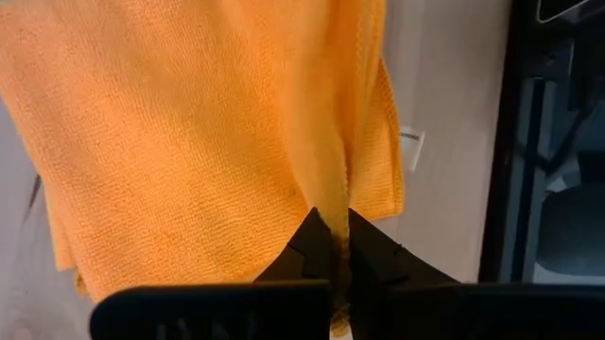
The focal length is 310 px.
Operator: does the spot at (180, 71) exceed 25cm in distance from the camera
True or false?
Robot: False.
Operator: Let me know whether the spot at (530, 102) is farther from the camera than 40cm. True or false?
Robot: False.
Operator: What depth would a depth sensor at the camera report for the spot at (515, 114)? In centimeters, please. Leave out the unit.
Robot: 16.7
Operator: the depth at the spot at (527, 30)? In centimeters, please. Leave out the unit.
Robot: 16.5
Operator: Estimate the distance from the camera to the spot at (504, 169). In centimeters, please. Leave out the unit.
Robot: 16.6
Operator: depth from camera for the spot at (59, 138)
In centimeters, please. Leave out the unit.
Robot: 13.7
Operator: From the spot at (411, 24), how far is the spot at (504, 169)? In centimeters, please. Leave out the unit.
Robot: 9.5
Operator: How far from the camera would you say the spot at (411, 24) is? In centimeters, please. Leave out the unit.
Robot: 16.7
